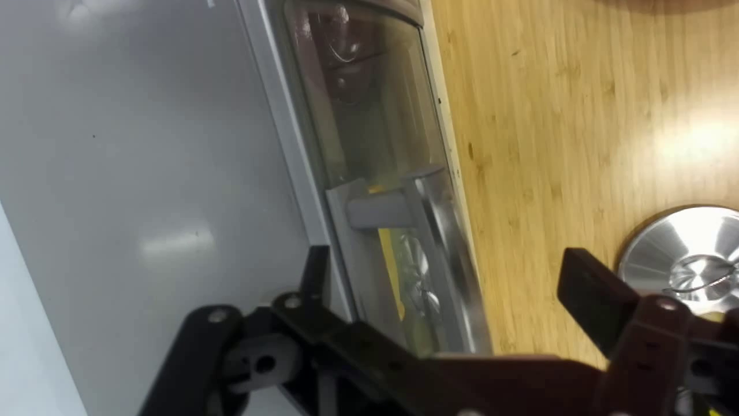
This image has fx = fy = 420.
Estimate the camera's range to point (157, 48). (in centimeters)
18.4 cm, roughly.
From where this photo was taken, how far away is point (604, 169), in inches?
Its depth is about 14.6 in.
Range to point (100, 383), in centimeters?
25.6 cm or so.
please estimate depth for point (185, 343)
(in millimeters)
About 97 mm.
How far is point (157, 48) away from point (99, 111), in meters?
About 0.048 m.
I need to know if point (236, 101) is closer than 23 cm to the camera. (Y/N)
Y
